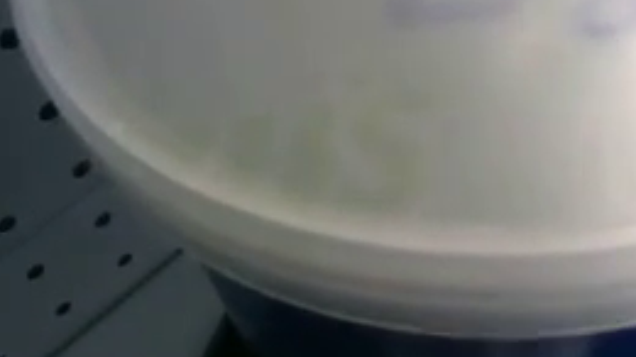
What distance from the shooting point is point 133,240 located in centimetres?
28.7

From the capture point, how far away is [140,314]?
0.289 metres

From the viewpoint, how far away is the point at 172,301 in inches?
11.42

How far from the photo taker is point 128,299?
29.3 cm

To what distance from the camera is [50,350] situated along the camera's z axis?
0.919 ft
